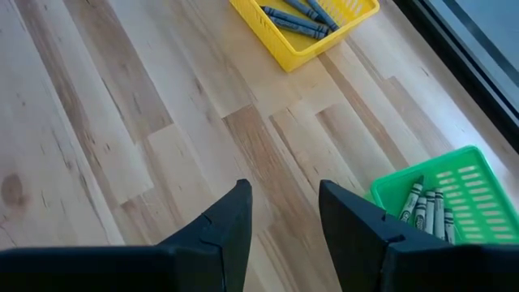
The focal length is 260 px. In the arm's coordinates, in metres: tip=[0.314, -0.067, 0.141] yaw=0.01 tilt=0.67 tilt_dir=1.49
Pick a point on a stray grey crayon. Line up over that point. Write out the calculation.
Stray grey crayon: at (323, 13)
Spot straight below the gripper: (264, 212)
Offset right in the image ~ 0.069 m
Offset up in the image ~ 0.230 m
Image right, in the arm's axes = (cos(yaw), sin(yaw)) = (cos(0.01), sin(0.01)) = (1.000, 0.010)
Image up, in the arm's axes = (-sin(yaw), cos(yaw)) = (-0.010, 1.000)
Move = offset right * image right + offset up * image up = 0.069 * (1.000, 0.010) + 0.230 * (-0.010, 1.000) = (0.067, 0.231) m
Target = tip + move = (0.314, -0.067) + (0.067, 0.231) = (0.381, 0.164) m
Distance to move = sqrt(0.067**2 + 0.231**2) = 0.241 m
Lined up before moving (within 0.02 m)? 0.241 >= 0.02, so no
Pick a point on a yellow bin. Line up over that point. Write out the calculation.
Yellow bin: at (287, 53)
Spot straight below the gripper: (264, 212)
Offset right in the image ~ 0.019 m
Offset up in the image ~ 0.149 m
Image right, in the arm's axes = (cos(yaw), sin(yaw)) = (cos(0.01), sin(0.01)) = (1.000, 0.010)
Image up, in the arm's axes = (-sin(yaw), cos(yaw)) = (-0.010, 1.000)
Move = offset right * image right + offset up * image up = 0.019 * (1.000, 0.010) + 0.149 * (-0.010, 1.000) = (0.018, 0.149) m
Target = tip + move = (0.314, -0.067) + (0.018, 0.149) = (0.332, 0.082) m
Distance to move = sqrt(0.018**2 + 0.149**2) = 0.150 m
Lined up before moving (within 0.02 m)? 0.150 >= 0.02, so no
